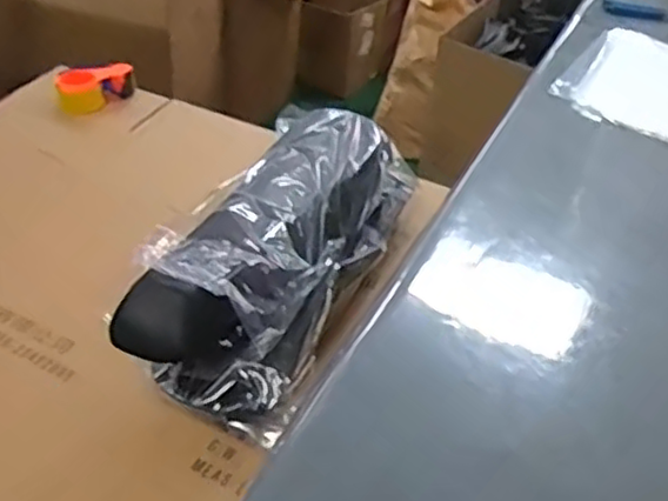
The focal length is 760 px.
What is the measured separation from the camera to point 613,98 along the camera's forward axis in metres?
1.247

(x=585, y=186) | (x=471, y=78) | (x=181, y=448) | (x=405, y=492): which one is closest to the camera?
(x=405, y=492)

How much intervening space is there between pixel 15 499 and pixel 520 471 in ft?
2.687

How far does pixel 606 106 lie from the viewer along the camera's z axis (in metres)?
1.230

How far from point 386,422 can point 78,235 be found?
3.783ft

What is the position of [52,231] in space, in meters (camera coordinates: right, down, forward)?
(-0.606, -0.042, 1.658)

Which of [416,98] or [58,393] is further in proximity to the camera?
[416,98]

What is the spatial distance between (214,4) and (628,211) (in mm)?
1355

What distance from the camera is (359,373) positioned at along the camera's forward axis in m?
0.773

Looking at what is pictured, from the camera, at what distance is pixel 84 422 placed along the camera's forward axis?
1.133 metres

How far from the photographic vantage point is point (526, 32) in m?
2.107

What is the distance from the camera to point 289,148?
3.968 feet

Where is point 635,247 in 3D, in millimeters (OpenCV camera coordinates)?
(405, -4, 1008)

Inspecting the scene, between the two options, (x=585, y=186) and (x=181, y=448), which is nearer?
(x=585, y=186)

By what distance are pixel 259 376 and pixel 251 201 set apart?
0.819 ft

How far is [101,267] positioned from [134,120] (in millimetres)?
355

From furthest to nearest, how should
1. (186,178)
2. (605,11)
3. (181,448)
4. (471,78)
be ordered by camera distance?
(471,78) > (186,178) > (605,11) > (181,448)

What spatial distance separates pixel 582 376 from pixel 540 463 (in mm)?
131

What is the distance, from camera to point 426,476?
2.282 ft

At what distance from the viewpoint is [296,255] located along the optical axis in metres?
1.039

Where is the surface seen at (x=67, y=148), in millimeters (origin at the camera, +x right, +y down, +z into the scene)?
(-550, -210, 1589)

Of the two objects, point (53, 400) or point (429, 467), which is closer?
point (429, 467)

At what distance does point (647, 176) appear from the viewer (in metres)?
1.104
